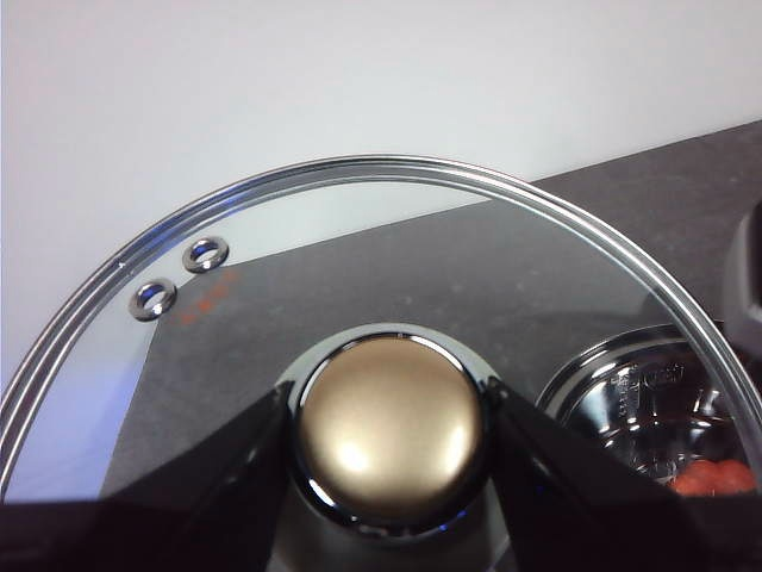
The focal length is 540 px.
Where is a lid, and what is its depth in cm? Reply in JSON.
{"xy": [298, 255], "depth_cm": 87.3}
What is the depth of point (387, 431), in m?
0.107
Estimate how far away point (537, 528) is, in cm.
10.2
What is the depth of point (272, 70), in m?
0.696
